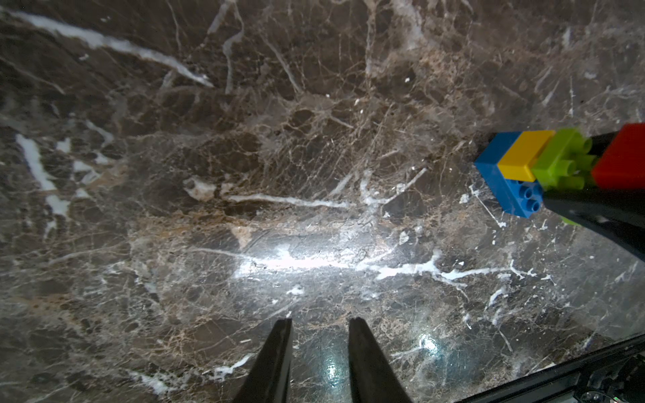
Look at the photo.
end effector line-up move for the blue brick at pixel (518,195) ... 16 cm to the right / 1 cm up
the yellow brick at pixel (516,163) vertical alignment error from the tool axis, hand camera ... 4 cm up
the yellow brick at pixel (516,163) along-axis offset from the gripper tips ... 9 cm
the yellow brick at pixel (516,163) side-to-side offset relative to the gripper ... 14 cm to the right
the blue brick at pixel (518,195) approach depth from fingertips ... 10 cm
